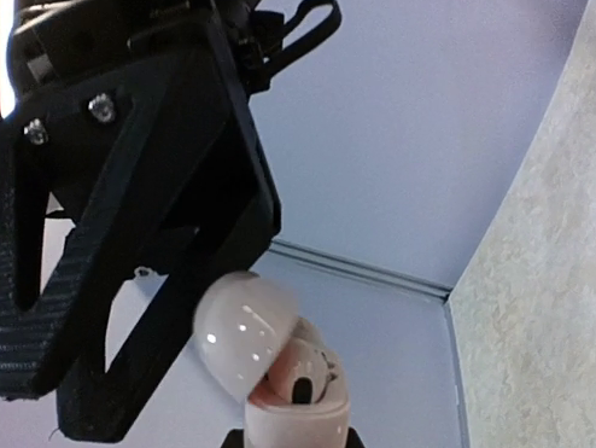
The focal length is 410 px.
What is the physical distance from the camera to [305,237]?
90.6 cm

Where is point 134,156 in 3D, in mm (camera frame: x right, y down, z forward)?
(-31, -13, 73)

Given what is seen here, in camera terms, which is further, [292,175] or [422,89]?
[292,175]

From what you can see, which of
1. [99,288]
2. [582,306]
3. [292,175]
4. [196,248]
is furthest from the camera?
[292,175]

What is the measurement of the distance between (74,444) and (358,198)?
2.225 ft

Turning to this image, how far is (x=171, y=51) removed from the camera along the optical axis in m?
0.087

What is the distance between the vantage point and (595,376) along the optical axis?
0.347m

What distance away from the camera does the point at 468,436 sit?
56.1cm

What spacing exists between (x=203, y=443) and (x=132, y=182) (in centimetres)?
55.4

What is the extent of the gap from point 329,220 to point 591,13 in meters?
0.649

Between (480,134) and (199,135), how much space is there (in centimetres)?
74.8

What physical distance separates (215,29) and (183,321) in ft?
0.235

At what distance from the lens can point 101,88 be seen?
3.40 inches

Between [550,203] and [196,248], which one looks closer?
[196,248]

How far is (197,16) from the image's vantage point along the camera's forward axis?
92 millimetres

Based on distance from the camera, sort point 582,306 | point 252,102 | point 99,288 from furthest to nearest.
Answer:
point 252,102, point 582,306, point 99,288

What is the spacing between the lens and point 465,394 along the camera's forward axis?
0.626m

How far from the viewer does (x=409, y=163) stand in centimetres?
77.6

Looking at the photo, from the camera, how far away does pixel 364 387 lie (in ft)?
2.177

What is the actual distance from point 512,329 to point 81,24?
0.637 m

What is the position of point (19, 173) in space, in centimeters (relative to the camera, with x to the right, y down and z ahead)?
(-6.6, -1.3, 8.2)

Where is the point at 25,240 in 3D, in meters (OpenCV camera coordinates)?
(-0.058, 0.003, 0.074)

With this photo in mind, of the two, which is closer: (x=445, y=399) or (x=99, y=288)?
(x=99, y=288)
